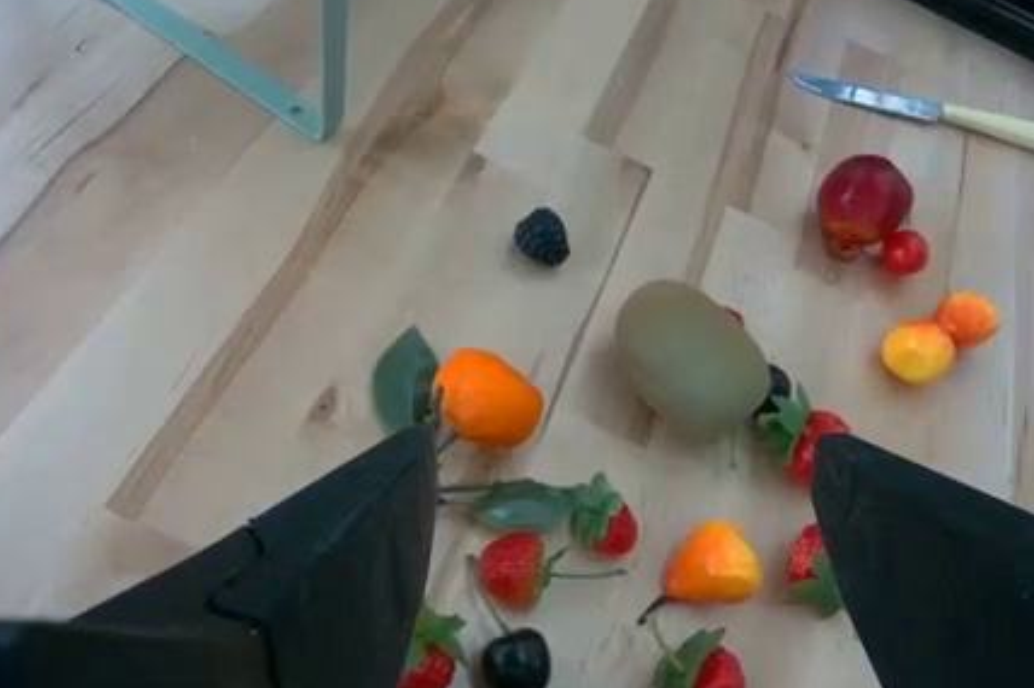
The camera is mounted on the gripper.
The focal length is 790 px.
After turning the picture upside down, would the leaf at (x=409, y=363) end up nearer the bottom edge than the blackberry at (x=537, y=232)?

No.

Which side of the blackberry needs a block so the red apple can't slide sideways into it, left or right, from the camera's view?

Right.

Is pulling the kiwi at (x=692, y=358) to the right in the photo a way to move it away from the red apple?

No.

Looking from the camera, where would a wedge on the kiwi stop it from drifting sideways into the leaf, right or left?

Left.

